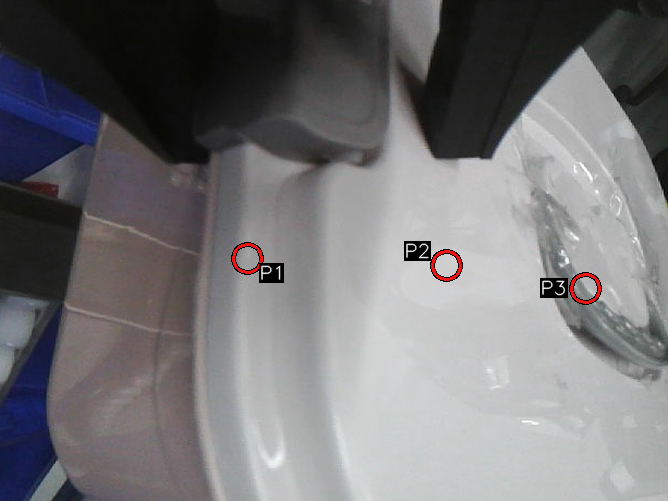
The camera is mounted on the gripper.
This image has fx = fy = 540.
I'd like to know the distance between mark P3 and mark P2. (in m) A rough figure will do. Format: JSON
{"result_m": 0.07}
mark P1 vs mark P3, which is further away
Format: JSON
{"result": "mark P3"}
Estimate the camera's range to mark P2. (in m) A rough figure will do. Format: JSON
{"result_m": 0.11}
